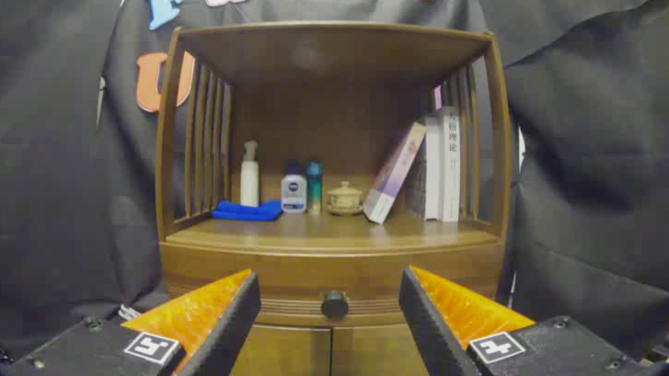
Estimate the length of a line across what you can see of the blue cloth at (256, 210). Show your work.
Real span ≈ 15.6 cm
Edges: (213, 210), (280, 210)
Apparent span = 280 − 213 = 67 px
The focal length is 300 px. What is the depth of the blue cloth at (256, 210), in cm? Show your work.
Distance = focal length × real span ÷ apparent span = 300 × 15.6 ÷ 67 = 69.9 cm
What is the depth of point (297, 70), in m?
0.651
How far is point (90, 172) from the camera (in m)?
0.995
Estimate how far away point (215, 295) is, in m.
0.111
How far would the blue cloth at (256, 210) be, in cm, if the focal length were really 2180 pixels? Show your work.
Distance = focal length × real span ÷ apparent span = 2180 × 15.6 ÷ 67 = 507.6 cm
